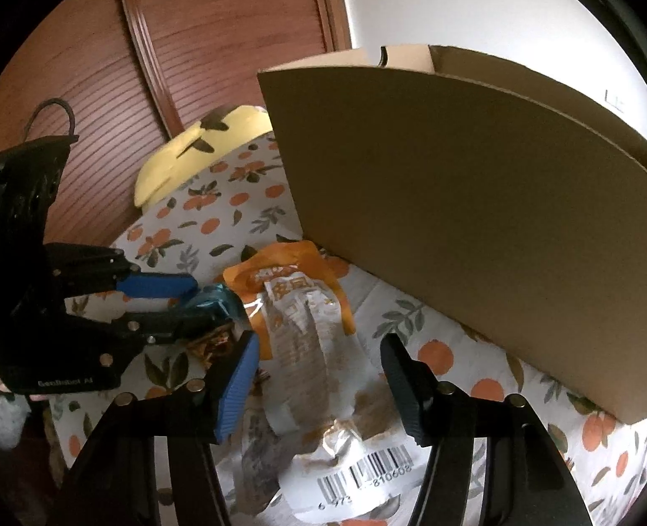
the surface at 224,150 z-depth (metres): 0.468
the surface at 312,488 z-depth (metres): 0.071
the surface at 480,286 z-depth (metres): 0.101
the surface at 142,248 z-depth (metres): 0.223
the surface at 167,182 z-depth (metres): 0.440
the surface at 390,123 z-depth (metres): 0.076
